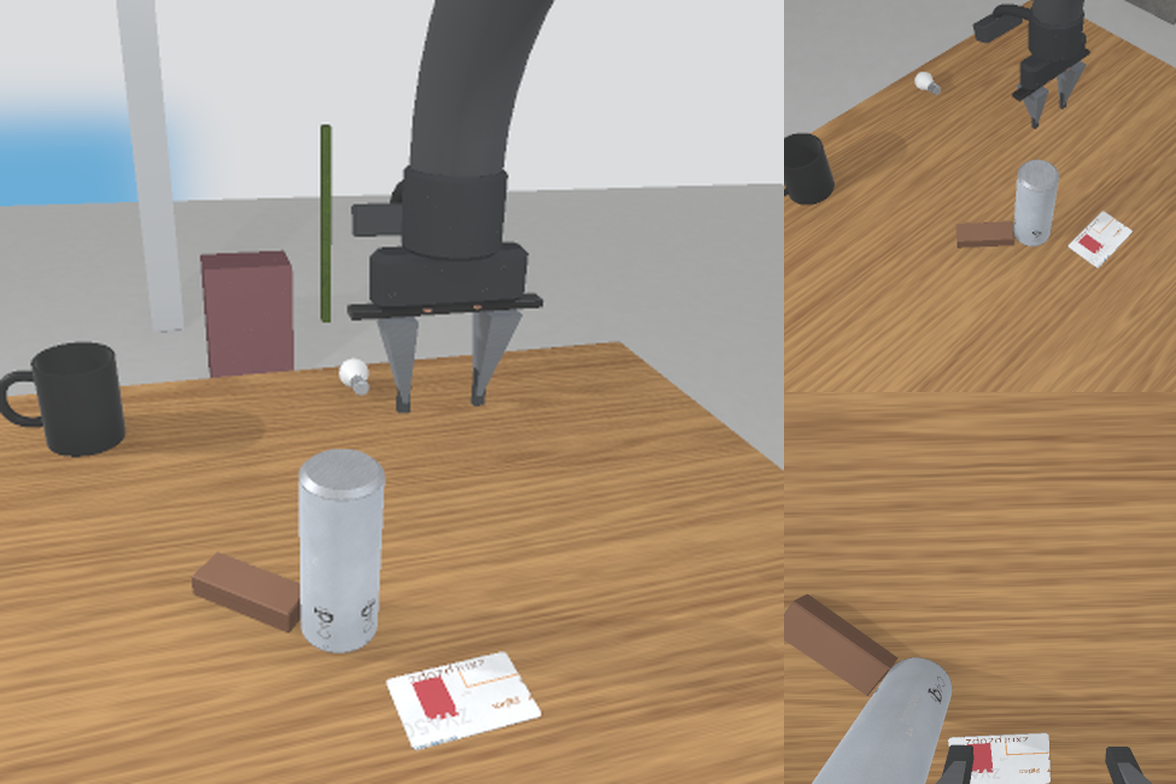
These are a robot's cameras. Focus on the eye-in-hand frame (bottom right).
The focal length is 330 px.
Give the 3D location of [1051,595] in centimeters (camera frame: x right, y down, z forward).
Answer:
(5.3, 0.6, 23.7)

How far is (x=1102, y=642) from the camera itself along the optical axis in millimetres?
243

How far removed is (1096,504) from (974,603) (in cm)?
11.1

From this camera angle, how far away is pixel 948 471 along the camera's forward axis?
0.220 meters

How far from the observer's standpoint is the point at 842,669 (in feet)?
0.813

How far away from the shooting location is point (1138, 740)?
0.869ft

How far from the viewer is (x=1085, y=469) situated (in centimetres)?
21.1

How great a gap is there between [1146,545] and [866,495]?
19.7 centimetres

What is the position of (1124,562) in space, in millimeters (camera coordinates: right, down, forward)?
(104, -18, 225)

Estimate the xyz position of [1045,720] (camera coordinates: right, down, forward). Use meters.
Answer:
(0.055, 0.111, 0.267)

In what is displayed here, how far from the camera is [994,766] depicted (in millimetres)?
283

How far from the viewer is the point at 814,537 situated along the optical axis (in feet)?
0.793

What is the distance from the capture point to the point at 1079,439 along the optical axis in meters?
0.206

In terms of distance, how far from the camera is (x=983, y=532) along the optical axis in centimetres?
22.9
